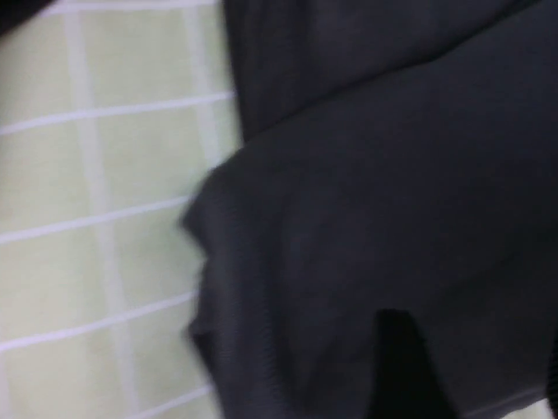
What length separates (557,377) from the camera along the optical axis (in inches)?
4.52

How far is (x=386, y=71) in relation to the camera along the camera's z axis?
0.23m

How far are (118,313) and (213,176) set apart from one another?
0.07 m

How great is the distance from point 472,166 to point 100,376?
17.8cm

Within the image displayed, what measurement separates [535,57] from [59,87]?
0.20m

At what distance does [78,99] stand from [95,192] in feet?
0.12

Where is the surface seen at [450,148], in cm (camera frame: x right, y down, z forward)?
(7.5, -2.7, 22.7)

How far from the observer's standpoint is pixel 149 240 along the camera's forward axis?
0.703ft

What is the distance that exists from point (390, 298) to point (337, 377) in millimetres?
40

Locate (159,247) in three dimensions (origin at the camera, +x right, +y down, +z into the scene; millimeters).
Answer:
(-49, 15, 215)

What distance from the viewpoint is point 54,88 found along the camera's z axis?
8.14 inches

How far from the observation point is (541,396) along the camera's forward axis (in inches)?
9.73

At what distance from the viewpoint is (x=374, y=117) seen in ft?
0.72

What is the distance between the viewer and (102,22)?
8.31 inches

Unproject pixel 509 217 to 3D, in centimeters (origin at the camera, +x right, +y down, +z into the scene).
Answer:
(10.4, 0.4, 23.4)

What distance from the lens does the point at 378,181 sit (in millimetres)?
221

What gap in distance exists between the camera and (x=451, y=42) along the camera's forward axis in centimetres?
23.5

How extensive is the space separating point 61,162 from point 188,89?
58 mm
